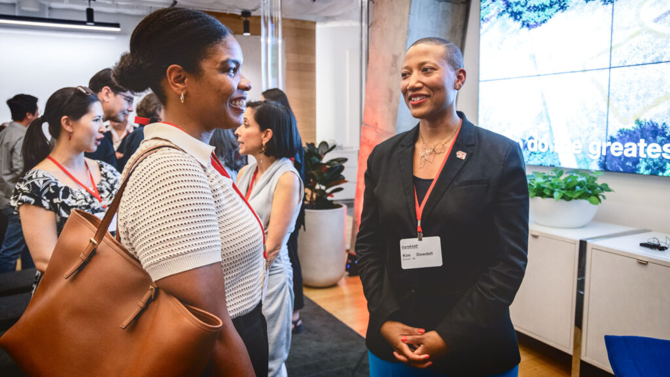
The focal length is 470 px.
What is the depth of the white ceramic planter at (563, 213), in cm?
281.1
